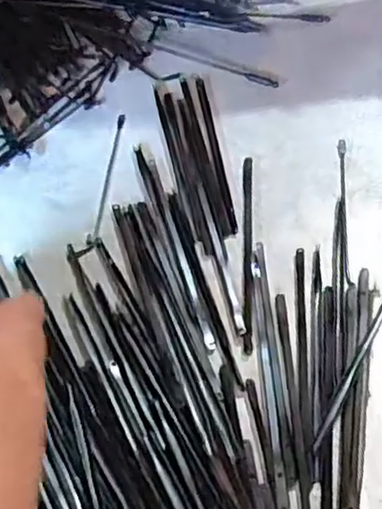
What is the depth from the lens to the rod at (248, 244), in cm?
27.3
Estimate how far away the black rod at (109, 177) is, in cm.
29.1
